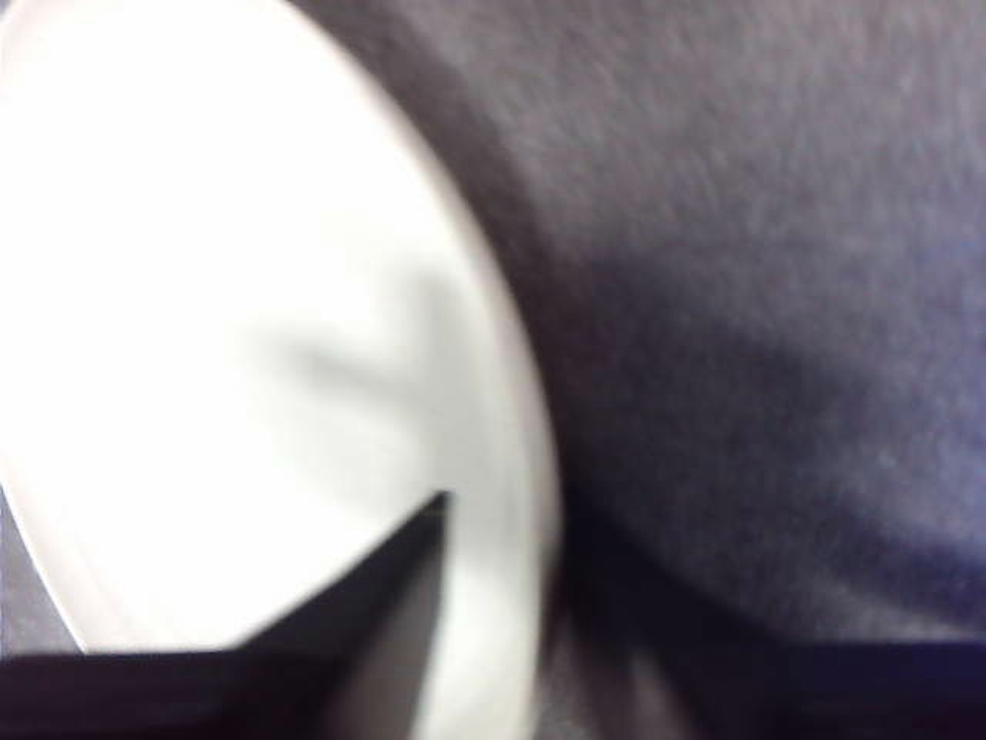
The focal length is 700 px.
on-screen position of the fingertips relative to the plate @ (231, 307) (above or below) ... below
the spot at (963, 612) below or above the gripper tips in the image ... below
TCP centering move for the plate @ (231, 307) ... left: 6 cm, up: 3 cm
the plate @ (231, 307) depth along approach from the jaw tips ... 5 cm
